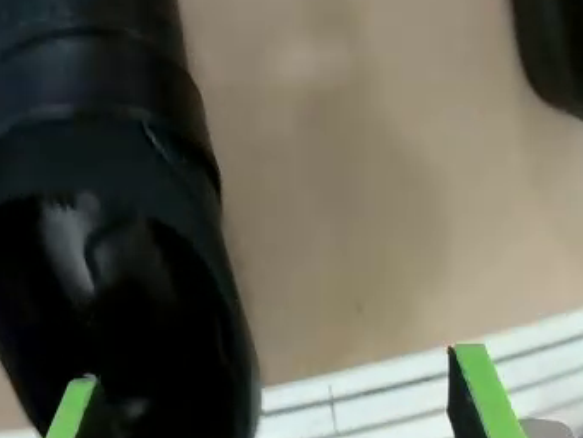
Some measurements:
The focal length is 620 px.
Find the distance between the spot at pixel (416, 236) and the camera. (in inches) Approximately 9.8 inches.
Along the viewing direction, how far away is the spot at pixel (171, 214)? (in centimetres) 13.2 centimetres.
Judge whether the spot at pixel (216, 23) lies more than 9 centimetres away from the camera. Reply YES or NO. YES
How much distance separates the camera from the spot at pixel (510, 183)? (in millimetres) Around 250 millimetres.
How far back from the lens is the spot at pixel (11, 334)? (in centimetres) I'd say 15.0 centimetres.
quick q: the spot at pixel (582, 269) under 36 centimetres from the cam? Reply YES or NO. YES
